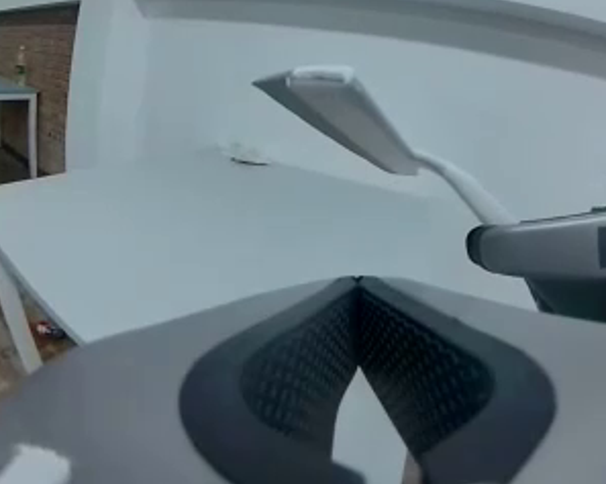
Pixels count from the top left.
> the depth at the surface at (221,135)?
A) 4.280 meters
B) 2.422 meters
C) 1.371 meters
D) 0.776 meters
C
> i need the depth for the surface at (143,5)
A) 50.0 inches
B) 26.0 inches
A
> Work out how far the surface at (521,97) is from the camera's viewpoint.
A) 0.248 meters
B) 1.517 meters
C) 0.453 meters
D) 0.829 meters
D
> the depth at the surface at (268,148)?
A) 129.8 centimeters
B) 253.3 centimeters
A
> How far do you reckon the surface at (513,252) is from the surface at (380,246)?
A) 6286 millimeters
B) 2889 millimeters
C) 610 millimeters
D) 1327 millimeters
C
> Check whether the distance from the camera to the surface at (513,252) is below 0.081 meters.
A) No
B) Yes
A
